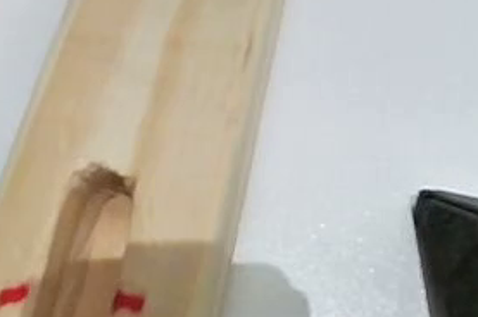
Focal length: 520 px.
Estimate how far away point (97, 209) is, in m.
0.087
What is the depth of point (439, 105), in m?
0.103
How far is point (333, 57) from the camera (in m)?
0.111
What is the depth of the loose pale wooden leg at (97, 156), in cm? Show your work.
Actual size ≈ 4.1 cm
Endpoints: (17, 134), (244, 197)
Size in the image = √((244 - 17)² + (197 - 134)²) = 236 px
Depth = focal length × actual size / size in the image = 520 × 4.1 / 236 = 9.0 cm
